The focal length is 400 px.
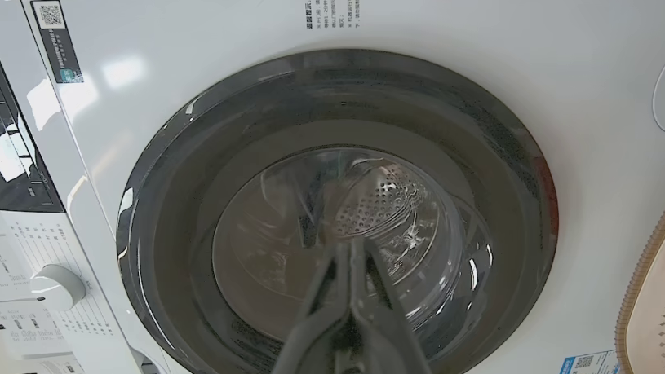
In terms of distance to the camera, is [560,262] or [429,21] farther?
[560,262]

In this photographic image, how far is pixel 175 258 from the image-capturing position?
44.6 centimetres

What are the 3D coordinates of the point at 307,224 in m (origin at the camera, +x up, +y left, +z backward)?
(-0.047, 0.031, -0.500)

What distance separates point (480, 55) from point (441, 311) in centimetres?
32.6

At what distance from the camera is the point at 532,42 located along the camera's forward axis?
360 mm

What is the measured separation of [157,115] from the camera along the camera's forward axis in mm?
383

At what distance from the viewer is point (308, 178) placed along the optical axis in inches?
17.96

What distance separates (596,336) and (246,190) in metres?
0.537

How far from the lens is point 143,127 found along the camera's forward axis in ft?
1.279

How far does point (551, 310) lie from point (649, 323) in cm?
11.6

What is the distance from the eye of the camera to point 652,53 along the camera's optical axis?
0.369 metres

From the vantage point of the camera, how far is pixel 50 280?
18.66 inches

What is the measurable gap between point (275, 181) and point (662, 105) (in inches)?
16.34

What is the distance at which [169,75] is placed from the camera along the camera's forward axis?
366 mm

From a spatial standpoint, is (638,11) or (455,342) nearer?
(638,11)

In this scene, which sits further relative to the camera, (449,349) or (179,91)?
(449,349)

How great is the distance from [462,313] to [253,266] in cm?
27.2

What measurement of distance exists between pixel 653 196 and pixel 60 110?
2.103ft

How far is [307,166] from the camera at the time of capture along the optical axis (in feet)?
1.452

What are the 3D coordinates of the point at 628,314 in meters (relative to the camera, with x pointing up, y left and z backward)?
(-0.143, -0.331, -0.432)

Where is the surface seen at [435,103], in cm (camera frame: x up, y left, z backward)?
(7.5, -9.3, -35.9)
